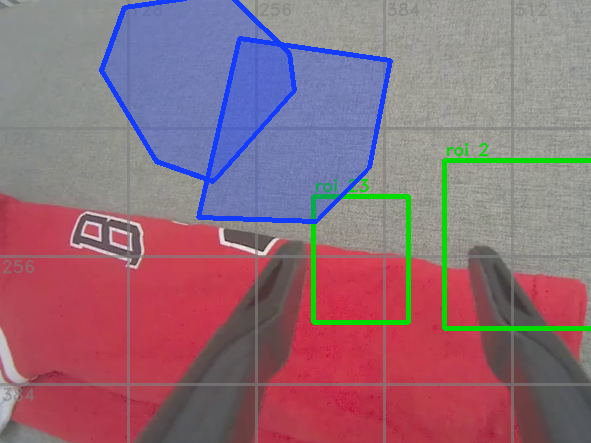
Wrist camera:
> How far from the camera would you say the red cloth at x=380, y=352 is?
18 centimetres
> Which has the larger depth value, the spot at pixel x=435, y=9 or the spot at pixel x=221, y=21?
The spot at pixel x=221, y=21
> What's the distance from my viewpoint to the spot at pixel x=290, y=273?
10 centimetres
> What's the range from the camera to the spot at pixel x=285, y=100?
28 centimetres
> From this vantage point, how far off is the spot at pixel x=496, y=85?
21 centimetres
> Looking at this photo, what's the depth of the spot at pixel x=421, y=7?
26 centimetres
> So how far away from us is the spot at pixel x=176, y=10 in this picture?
39 centimetres
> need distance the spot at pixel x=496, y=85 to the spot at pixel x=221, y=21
24 centimetres
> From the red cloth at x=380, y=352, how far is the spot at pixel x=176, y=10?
35 centimetres
